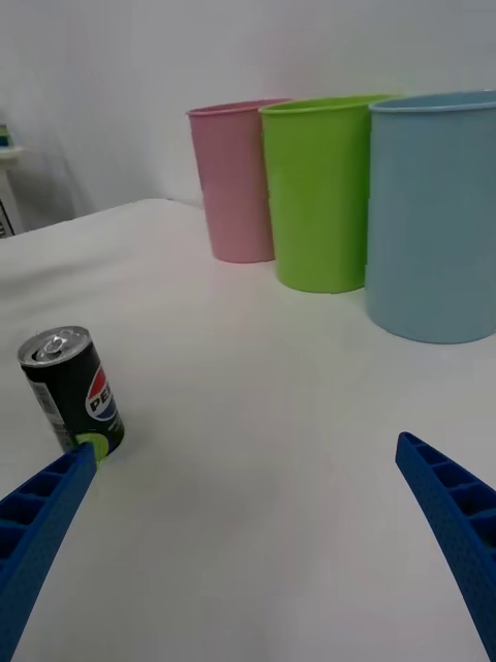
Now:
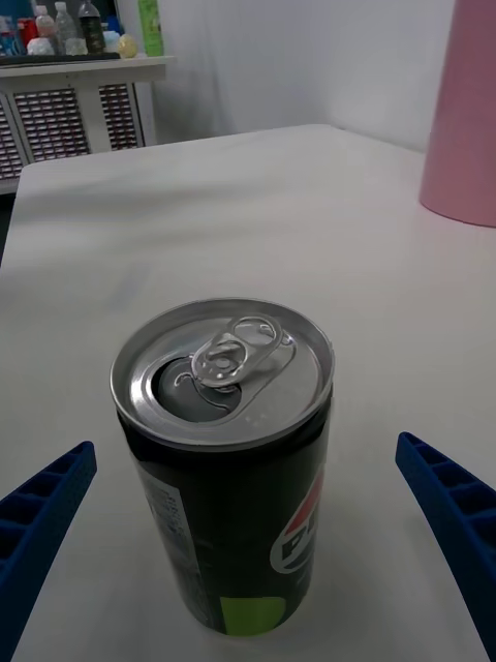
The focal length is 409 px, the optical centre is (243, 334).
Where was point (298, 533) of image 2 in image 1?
[96, 399]
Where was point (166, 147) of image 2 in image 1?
[30, 234]
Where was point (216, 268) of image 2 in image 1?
[76, 320]
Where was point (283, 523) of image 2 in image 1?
[85, 393]
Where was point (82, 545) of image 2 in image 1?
[17, 457]
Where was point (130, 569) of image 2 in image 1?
[42, 458]
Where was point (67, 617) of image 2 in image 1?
[16, 479]
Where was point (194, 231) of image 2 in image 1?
[59, 299]
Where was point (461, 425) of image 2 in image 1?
[200, 369]
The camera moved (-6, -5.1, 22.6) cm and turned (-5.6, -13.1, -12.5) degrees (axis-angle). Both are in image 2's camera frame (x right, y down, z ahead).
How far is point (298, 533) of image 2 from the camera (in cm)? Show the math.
In image 1: (96, 399)
Lens distortion: small
Without the rotation = (96, 399) rotated by (5.6, 13.1, 12.5) degrees = (190, 335)
Disparity in y = 335 - 533 = -198 px
Pixels from centre = 335 - 334 = 1 px
Depth = (focal length * move down - pixels from centre * move ahead) / disparity = (409 * (-5.1) - 1 * 22.6) / (-198) = (-2085.9 - 22.6) / (-198) = -2108.5 / (-198) = 10.6 cm
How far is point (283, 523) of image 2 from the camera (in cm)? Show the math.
In image 1: (85, 393)
Lens distortion: small
Without the rotation = (85, 393) rotated by (5.6, 13.1, 12.5) degrees = (181, 327)
Disparity in y = 327 - 523 = -196 px
Pixels from centre = 327 - 334 = -7 px
Depth = (focal length * move down - pixels from centre * move ahead) / disparity = (409 * (-5.1) - (-7) * 22.6) / (-196) = (-2085.9 - (-158.2)) / (-196) = -1927.7 / (-196) = 9.8 cm
